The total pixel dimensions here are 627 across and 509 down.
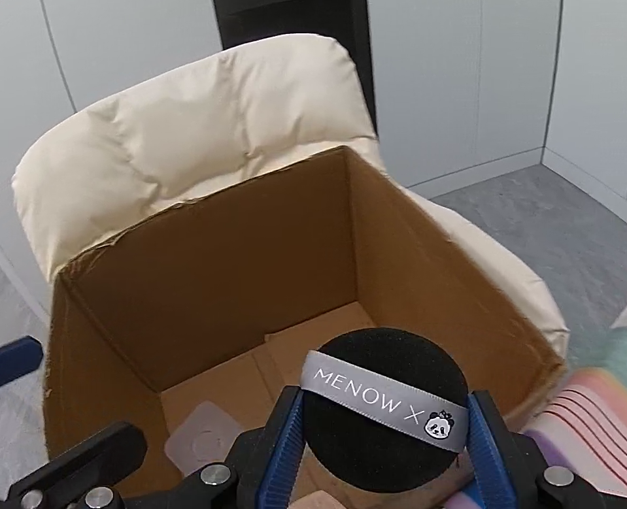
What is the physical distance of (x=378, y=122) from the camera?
3.659ft

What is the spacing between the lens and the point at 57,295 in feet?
0.954

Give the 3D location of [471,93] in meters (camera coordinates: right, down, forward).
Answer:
(0.483, -0.531, 1.147)

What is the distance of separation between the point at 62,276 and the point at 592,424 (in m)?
0.504

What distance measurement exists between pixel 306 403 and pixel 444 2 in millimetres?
1165

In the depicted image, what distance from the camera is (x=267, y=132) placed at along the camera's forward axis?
21.43 inches

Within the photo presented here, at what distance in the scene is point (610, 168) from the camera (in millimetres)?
1103

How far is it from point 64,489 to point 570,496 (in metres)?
0.129

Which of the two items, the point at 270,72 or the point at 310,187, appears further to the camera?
the point at 270,72

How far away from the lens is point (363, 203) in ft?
1.238

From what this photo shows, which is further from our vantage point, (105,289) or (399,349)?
(105,289)

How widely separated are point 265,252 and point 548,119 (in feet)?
4.655

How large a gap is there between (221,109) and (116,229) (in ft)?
0.699

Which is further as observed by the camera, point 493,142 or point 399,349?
point 493,142

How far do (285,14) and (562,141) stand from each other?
111.6 centimetres

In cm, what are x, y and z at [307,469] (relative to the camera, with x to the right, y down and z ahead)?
(-1.2, 21.0, 35.7)

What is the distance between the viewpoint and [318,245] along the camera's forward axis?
42.4 centimetres

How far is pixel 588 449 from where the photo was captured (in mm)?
269

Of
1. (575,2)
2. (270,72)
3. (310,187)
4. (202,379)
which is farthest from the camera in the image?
(575,2)

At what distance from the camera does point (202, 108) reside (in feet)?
1.686

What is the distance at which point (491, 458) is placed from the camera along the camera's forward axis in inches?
3.05

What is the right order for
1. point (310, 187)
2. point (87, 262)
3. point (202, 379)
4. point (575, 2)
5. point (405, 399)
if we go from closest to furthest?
point (405, 399) → point (87, 262) → point (310, 187) → point (202, 379) → point (575, 2)

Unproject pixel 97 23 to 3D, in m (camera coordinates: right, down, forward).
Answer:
(-0.500, -0.516, 0.689)
